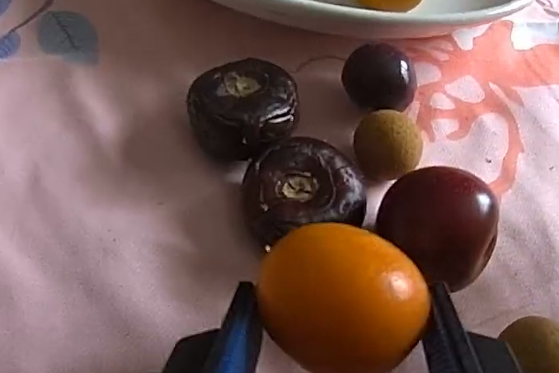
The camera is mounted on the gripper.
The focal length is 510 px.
With respect to the small purple plum @ <379, 77>, does the orange kumquat appear down or up in the frame?
=> down
hey, quick one: if someone slid the orange kumquat over to the small purple plum @ <379, 77>, would it be getting closer to the camera or farther from it?
=> farther
Horizontally in the image, is the tan longan on the left or the right of the small purple plum @ <379, 77>?
=> right
in this photo, which way does the tan longan have to slide to end up at the dark red plum @ <441, 225>: right or left?
=> left
in this photo, which way does the orange kumquat have to slide to end up at the dark red plum @ <441, 225>: right or left?
=> right
